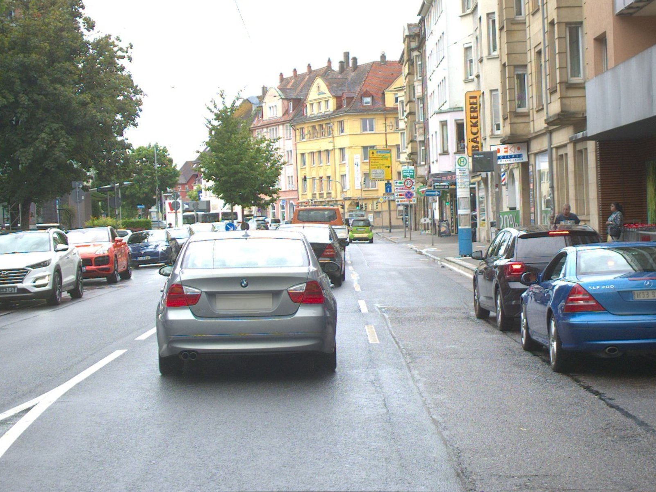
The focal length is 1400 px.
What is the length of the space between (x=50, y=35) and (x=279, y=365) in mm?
46750

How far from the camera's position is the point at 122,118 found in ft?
187

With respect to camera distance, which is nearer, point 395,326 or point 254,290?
point 254,290

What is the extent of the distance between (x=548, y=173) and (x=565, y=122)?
374 inches

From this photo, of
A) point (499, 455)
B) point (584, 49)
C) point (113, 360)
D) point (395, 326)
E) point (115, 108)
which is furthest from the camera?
point (115, 108)

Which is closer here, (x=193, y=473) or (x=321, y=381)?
(x=193, y=473)

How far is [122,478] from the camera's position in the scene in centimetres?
848

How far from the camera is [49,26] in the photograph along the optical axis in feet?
187

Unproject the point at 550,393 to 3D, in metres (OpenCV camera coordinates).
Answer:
(1.96, 1.29, 12.40)

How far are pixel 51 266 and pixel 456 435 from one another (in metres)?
19.8

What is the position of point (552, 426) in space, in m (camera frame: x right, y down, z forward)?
(1.67, 1.34, 10.50)

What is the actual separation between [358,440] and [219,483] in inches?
64.1

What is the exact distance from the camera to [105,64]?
59477 millimetres

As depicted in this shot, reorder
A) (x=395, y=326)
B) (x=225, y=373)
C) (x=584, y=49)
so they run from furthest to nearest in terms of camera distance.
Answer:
1. (x=584, y=49)
2. (x=395, y=326)
3. (x=225, y=373)

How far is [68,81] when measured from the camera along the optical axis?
190ft

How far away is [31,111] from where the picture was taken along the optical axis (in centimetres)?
5653

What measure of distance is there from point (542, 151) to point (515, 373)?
36.6 meters

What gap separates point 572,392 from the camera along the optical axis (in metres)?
12.6

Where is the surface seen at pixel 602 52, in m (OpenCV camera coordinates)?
(7.16, -5.01, 36.70)

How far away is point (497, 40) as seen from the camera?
58139mm

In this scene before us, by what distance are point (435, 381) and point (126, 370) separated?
341 centimetres

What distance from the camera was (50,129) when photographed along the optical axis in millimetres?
57186

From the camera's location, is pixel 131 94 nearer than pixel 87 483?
No
